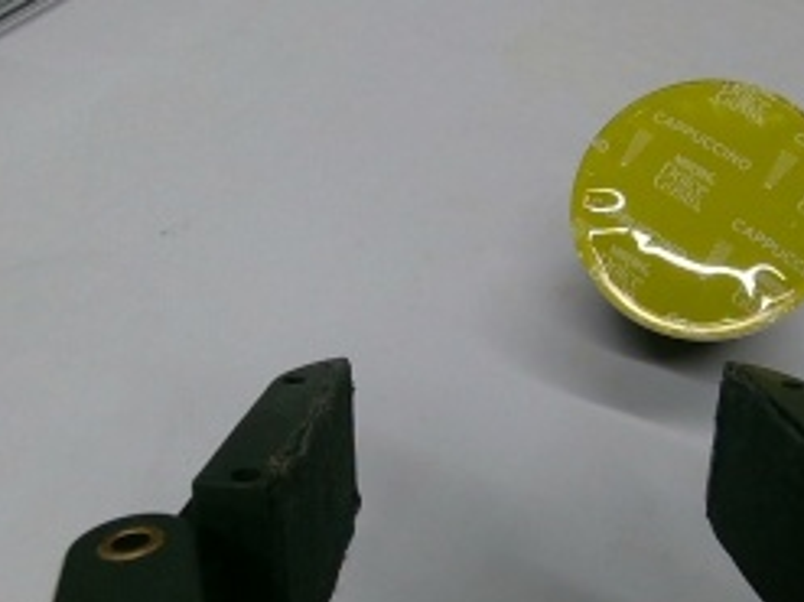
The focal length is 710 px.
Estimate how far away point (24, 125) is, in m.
0.230
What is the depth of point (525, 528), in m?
0.139
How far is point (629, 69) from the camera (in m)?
0.242
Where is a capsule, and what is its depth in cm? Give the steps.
Position in the image: (707, 203)
Endpoints: (616, 115), (803, 301)
Apparent span = sqrt((803 - 616)^2 + (301 - 115)^2) = 264 px
Physical span: about 5.3 cm
Distance = focal length * physical span / apparent span = 710 * 5.3 / 264 = 14.3 cm
